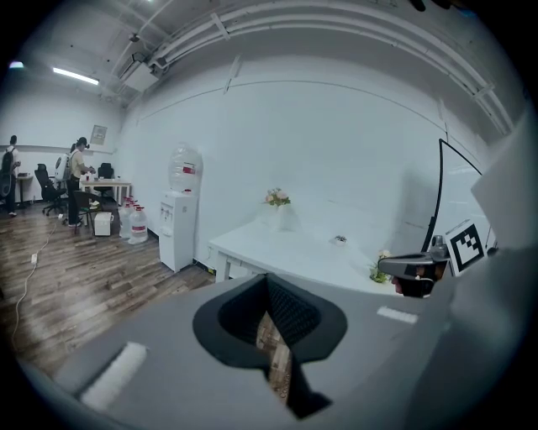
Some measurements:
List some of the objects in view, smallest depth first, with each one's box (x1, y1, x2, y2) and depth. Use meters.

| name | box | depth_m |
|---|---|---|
| wooden desk | [209, 220, 398, 296] | 0.596 |
| flower bouquet | [265, 188, 291, 207] | 0.873 |
| white flower vase | [272, 205, 292, 232] | 0.917 |
| white water dispenser | [159, 191, 198, 272] | 1.065 |

